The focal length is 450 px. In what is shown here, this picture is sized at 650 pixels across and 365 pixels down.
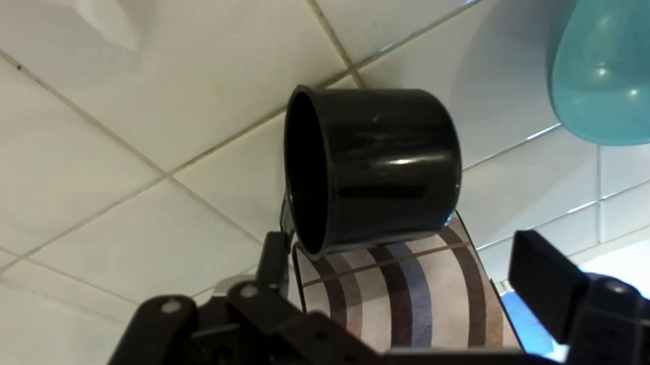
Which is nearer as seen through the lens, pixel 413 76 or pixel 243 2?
pixel 243 2

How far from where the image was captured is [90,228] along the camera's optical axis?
0.27m

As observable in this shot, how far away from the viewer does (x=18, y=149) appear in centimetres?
21.4

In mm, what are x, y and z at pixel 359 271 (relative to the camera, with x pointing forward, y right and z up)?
(286, 22, -57)

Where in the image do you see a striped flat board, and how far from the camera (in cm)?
(405, 289), 27.3 cm

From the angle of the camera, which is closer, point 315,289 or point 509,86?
point 509,86

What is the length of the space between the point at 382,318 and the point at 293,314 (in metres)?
0.18

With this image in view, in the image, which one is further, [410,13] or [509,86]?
[509,86]

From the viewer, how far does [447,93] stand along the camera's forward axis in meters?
0.23

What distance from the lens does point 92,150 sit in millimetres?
222

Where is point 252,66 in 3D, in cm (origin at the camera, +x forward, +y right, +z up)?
(20.1, -3.2, 5.2)

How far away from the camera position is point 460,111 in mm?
247

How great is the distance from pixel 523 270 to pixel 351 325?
13.7cm

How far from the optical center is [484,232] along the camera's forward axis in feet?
1.15

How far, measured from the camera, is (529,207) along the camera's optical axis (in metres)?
0.34

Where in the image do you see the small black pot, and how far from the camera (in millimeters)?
[381,166], 173 millimeters

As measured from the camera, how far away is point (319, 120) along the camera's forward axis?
0.17 meters

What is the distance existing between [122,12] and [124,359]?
126 mm

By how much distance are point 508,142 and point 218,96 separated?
0.568 ft
